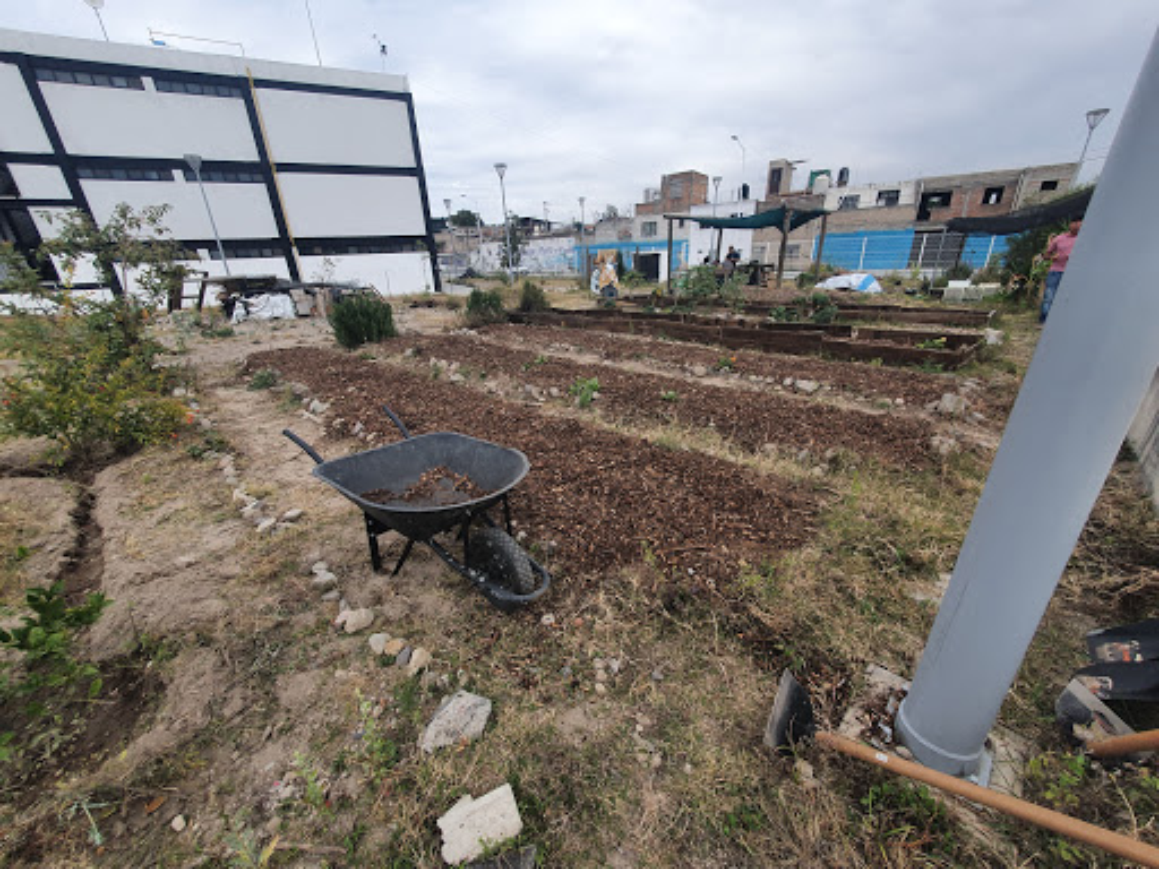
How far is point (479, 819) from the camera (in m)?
1.563
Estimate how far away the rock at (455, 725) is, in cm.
191.6
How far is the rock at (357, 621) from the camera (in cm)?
246.4
